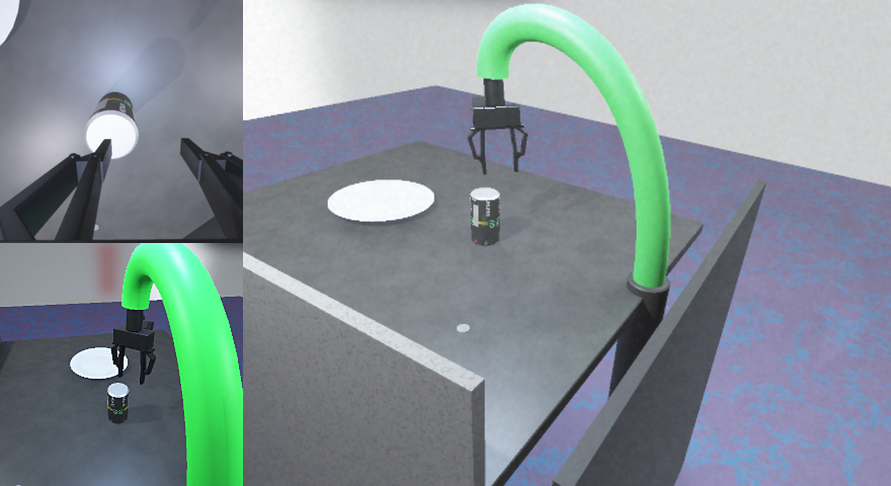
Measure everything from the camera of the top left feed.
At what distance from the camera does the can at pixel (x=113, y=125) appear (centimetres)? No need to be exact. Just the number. 18
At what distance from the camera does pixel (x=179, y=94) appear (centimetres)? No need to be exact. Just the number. 29
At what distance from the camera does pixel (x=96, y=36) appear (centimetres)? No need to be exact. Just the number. 26
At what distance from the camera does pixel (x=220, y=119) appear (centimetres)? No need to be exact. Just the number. 31
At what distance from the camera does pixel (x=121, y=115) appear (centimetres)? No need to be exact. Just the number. 18
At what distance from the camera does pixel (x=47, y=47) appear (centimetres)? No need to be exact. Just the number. 26
